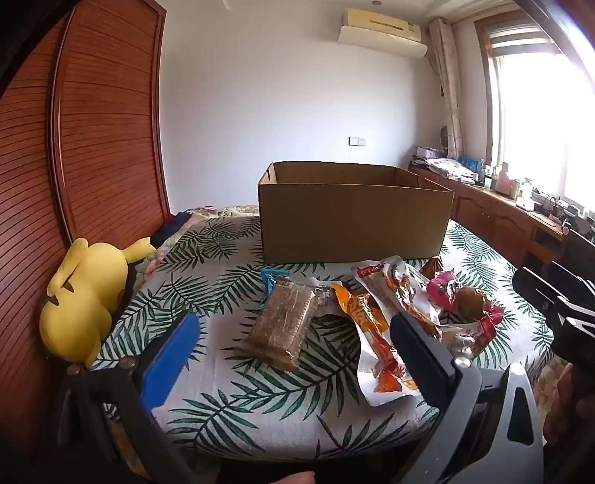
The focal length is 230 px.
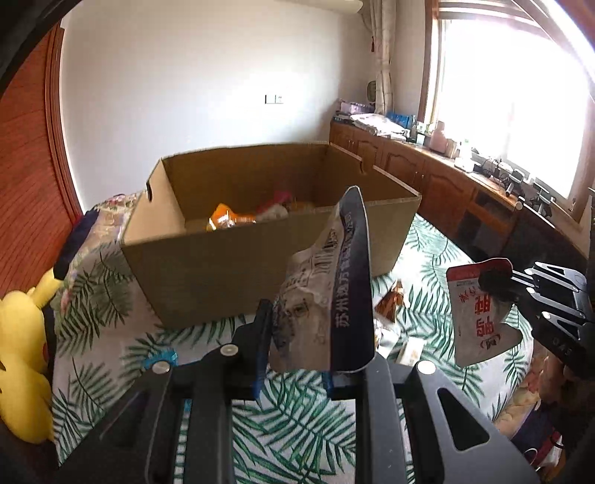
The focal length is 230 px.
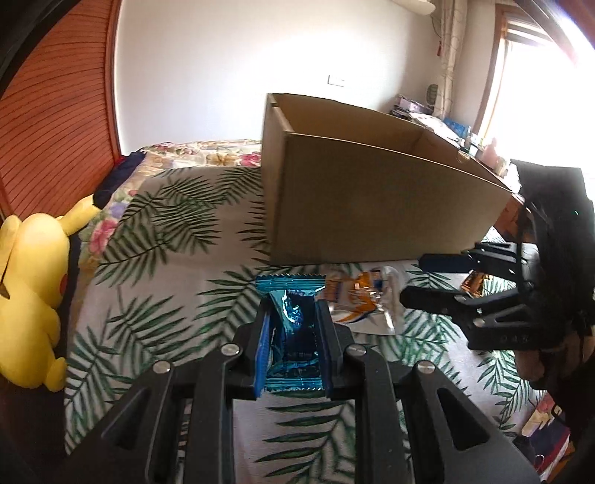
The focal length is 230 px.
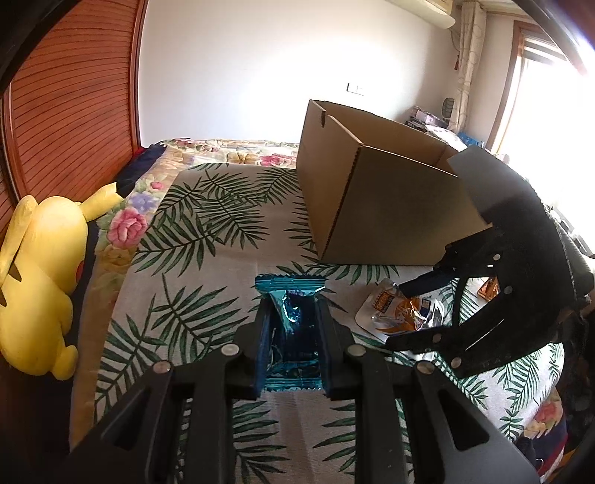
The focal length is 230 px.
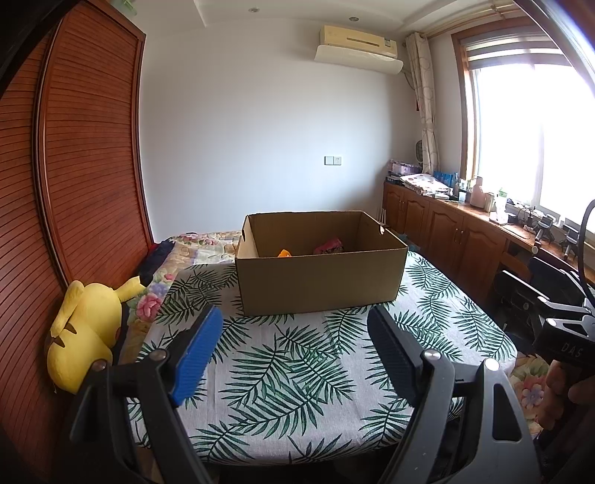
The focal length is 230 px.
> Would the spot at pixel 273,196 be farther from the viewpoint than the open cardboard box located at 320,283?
Yes.
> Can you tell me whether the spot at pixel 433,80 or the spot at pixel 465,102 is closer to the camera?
The spot at pixel 465,102.
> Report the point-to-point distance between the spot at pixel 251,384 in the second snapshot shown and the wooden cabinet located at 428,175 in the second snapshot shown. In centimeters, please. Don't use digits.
One hundred fifty-one centimetres.
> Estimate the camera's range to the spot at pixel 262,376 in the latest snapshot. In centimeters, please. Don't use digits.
Twenty-eight centimetres.
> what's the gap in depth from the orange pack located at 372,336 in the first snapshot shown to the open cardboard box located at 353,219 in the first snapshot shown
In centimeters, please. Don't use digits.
Eleven centimetres.
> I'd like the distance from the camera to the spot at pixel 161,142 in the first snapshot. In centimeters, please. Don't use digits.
One hundred seventy-nine centimetres.
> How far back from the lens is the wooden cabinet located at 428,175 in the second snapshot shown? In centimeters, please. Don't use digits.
One hundred twenty-two centimetres.
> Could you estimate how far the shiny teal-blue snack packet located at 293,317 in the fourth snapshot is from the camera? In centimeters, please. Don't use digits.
Eleven centimetres.
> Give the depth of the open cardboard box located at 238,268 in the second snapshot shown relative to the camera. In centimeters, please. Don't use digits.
Nineteen centimetres.
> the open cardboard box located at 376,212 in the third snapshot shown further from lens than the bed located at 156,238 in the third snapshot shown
No.
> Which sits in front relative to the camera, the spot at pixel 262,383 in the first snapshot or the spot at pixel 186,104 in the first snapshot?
The spot at pixel 262,383 in the first snapshot.
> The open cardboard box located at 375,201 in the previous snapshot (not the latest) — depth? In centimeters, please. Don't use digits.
Seventeen centimetres.
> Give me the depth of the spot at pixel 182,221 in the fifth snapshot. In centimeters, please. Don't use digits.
Two hundred eleven centimetres.
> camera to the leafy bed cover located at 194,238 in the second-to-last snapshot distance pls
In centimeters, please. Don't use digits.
Twenty-two centimetres.
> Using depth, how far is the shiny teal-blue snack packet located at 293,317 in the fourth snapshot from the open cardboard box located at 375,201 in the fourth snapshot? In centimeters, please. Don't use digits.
Twelve centimetres.
